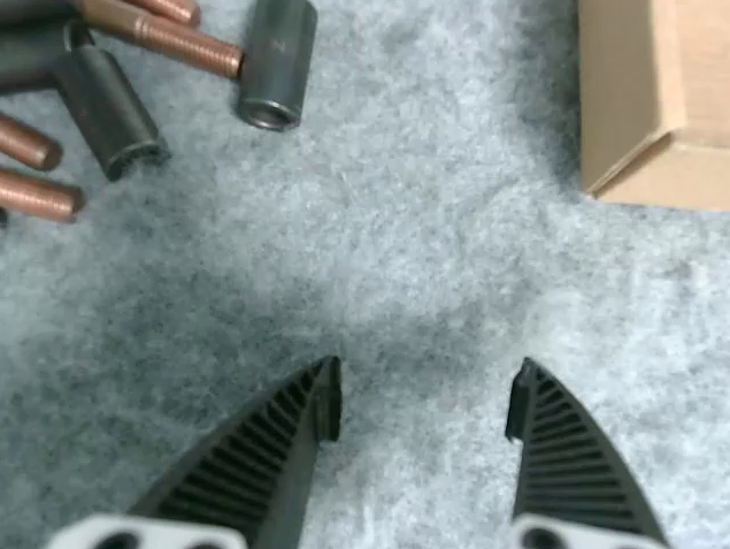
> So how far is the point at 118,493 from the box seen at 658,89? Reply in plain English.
Estimated: 152 mm.
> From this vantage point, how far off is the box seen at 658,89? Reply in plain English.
106 mm or so.
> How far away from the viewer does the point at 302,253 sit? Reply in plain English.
The point at 302,253 sits about 139 mm away.
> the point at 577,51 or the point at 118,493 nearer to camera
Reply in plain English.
It's the point at 118,493.
